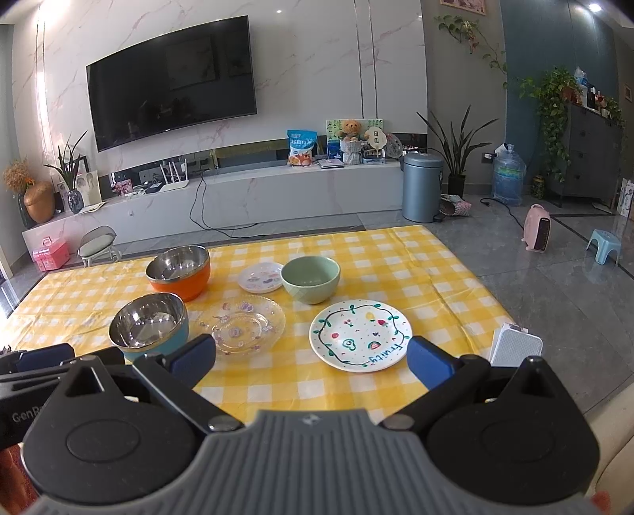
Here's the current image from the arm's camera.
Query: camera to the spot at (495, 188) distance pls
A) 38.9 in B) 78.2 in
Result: B
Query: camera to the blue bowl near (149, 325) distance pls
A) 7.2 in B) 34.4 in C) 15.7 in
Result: C
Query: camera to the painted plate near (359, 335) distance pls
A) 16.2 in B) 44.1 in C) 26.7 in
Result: A
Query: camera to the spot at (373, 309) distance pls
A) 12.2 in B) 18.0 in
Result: B
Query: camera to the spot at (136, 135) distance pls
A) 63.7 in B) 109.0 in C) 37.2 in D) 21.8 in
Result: A
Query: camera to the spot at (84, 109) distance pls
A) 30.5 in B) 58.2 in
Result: B
